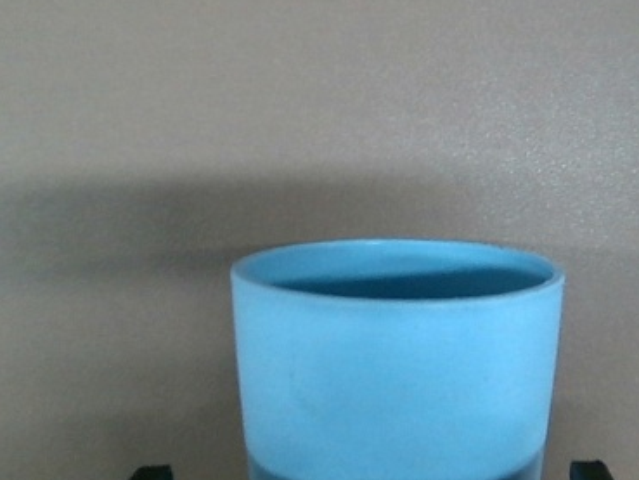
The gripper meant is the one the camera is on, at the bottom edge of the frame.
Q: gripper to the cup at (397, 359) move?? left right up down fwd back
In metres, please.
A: 0.01 right / 0.04 up / 0.03 back
